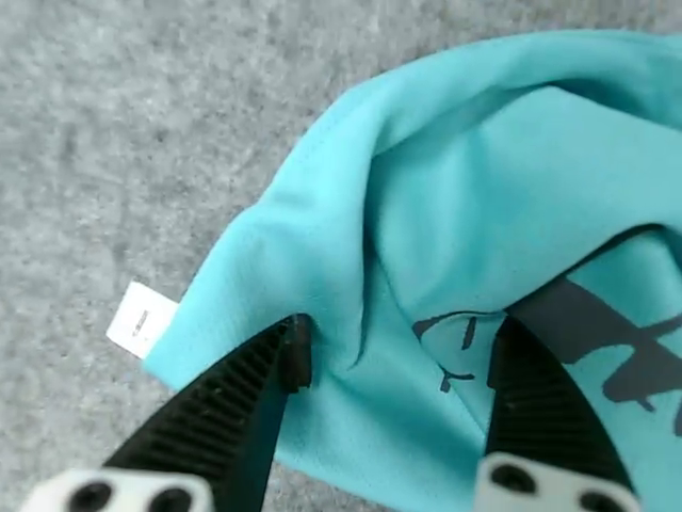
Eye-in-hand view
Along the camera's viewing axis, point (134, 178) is 12 centimetres out.
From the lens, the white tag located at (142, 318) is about 13 centimetres away.
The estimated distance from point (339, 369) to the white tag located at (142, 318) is 5 centimetres.
